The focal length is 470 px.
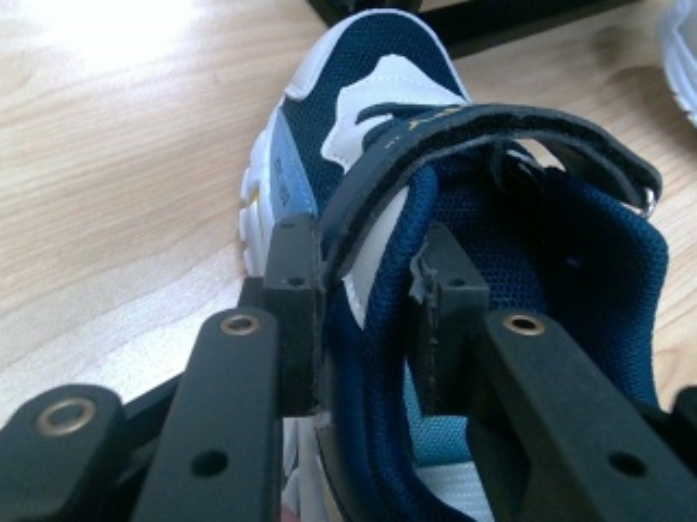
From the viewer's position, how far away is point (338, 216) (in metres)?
0.096

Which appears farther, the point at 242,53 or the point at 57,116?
the point at 242,53

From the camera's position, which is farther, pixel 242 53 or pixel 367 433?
pixel 242 53

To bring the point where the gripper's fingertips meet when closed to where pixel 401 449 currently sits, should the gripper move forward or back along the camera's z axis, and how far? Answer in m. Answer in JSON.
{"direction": "back", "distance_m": 0.020}

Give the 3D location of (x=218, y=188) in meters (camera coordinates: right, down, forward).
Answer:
(-0.053, -0.030, 0.191)

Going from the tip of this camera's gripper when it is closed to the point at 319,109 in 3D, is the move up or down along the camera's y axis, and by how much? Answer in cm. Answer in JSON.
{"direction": "up", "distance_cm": 4.9}

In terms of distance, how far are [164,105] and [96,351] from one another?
0.362 feet

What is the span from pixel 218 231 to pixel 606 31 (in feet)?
0.983

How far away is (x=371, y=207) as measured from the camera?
0.094 m

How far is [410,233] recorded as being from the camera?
9.2 centimetres

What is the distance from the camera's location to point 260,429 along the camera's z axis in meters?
0.055

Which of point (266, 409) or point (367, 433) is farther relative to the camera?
point (367, 433)

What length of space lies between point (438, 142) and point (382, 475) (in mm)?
65

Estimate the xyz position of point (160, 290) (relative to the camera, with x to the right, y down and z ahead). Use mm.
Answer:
(-68, 11, 166)

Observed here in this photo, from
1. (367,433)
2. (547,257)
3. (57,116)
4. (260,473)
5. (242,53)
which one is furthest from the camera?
(242,53)

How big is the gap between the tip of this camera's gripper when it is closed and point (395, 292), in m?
0.022

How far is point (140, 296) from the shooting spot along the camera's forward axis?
0.163 metres

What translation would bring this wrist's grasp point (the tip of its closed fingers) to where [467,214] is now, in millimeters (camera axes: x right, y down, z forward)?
(28, -15, 18)

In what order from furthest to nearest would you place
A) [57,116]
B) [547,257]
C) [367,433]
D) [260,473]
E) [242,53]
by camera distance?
[242,53] > [57,116] > [547,257] > [367,433] > [260,473]

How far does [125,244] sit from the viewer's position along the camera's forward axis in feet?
0.559

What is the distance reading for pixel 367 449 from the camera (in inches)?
3.54

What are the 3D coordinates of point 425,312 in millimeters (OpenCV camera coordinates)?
(14, 9, 84)

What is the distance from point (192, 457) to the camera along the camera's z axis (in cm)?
5.1

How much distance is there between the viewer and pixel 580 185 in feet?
0.352

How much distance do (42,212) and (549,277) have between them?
172 millimetres

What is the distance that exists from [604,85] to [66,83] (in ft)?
0.965

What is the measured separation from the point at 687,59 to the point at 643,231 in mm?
240
